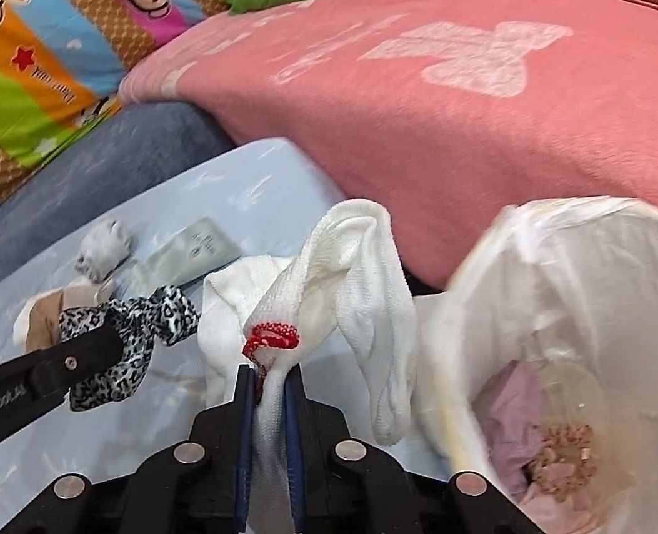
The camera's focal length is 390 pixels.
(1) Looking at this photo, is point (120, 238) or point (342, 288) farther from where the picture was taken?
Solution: point (120, 238)
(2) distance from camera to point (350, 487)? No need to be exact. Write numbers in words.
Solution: seven centimetres
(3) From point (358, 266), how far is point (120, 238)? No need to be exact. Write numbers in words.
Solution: thirty-one centimetres
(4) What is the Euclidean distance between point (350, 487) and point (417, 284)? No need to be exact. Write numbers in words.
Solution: forty-two centimetres
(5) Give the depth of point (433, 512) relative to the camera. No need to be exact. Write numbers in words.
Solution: seven centimetres
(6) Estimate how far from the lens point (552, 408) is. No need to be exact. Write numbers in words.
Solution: thirty-one centimetres
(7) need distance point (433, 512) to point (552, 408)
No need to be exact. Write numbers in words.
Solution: thirty-two centimetres
